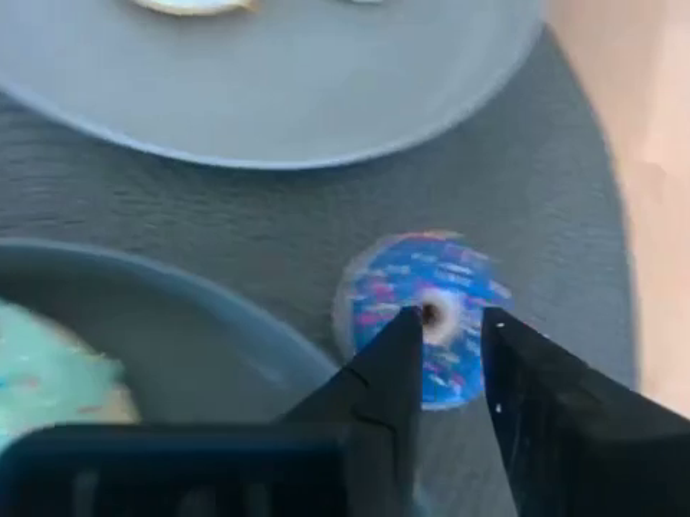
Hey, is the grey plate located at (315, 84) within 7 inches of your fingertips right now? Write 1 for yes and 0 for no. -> 1
